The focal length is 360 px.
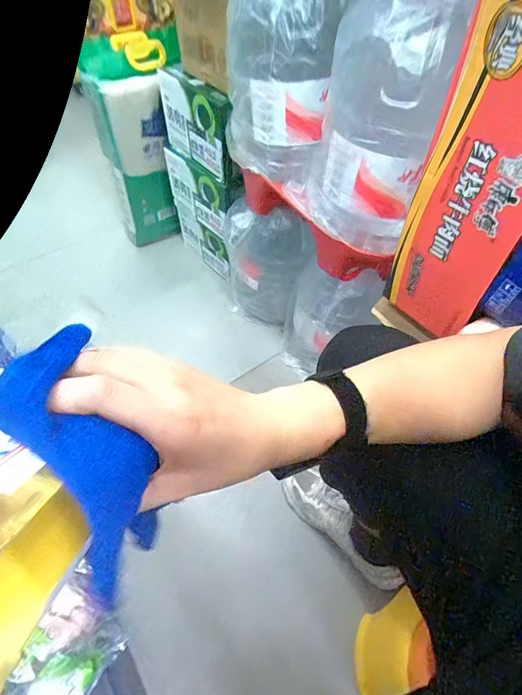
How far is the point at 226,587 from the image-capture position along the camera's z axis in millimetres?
723

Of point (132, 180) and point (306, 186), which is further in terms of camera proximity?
point (132, 180)

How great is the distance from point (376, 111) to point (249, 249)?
449 millimetres

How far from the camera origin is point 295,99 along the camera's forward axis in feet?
1.96

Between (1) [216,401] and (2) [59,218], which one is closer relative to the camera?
(1) [216,401]

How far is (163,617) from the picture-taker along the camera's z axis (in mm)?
672

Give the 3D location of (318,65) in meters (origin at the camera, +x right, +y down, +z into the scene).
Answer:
(0.089, -0.434, 0.558)

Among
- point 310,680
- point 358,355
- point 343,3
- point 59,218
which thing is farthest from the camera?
point 59,218

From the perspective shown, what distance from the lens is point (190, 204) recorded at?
1.06 m

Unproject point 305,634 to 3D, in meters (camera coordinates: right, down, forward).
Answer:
(0.085, 0.549, 0.692)

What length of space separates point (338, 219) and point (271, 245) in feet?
0.86

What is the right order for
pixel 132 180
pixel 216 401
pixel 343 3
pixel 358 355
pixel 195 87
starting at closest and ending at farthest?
pixel 216 401, pixel 358 355, pixel 343 3, pixel 195 87, pixel 132 180

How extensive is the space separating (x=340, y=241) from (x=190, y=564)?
688mm

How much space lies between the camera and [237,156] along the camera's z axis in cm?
73.7

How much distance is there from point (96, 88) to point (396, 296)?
2.819ft

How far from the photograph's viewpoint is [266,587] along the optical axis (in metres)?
0.73

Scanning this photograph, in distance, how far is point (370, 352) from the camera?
1.446 feet

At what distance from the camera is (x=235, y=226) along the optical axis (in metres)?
0.85

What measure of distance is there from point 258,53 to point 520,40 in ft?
1.22

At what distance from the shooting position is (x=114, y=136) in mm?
963

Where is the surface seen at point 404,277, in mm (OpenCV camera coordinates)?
(222, -108, 559)

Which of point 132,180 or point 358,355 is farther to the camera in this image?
point 132,180

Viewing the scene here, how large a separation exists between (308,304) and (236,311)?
31.8 cm
